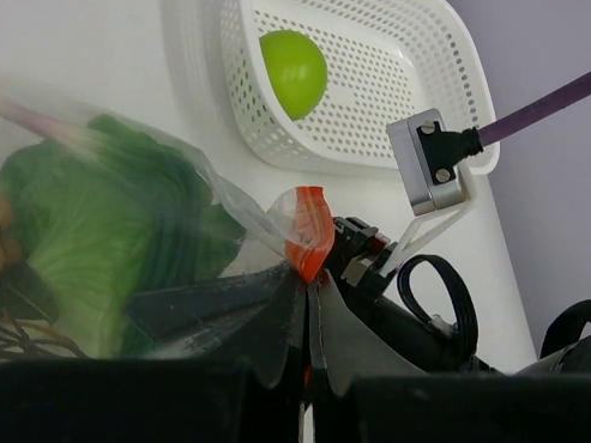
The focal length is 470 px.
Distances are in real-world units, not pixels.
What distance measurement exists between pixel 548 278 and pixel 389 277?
59.6cm

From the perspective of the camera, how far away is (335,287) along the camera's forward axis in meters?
0.124

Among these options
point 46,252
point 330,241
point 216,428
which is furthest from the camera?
point 46,252

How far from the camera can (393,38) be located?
61.6 cm

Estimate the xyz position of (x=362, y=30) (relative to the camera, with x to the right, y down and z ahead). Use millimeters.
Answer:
(85, -241, 586)

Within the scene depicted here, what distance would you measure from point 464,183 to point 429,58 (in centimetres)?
50.2

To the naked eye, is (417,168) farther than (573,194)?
No

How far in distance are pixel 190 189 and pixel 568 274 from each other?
0.552 m

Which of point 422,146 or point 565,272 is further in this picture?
point 565,272

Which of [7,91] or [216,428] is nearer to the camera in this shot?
[216,428]

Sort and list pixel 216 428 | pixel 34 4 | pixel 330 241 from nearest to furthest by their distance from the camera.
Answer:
1. pixel 216 428
2. pixel 330 241
3. pixel 34 4

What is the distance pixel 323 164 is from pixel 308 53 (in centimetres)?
9.8

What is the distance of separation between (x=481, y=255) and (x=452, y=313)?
0.383 feet

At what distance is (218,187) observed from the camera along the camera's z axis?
0.408 metres

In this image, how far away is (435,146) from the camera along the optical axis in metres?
0.182

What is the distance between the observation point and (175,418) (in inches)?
1.25

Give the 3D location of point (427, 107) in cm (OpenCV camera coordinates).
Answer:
(17.9, -15.5, 63.1)

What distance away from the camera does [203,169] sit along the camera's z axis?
40.3 centimetres

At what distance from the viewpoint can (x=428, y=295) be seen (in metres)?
0.538

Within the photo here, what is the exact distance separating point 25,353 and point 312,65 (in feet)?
1.009

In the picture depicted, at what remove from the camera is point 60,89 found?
1.148 ft

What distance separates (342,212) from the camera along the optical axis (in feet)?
1.607

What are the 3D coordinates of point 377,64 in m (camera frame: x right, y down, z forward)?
(0.104, -0.202, 0.596)
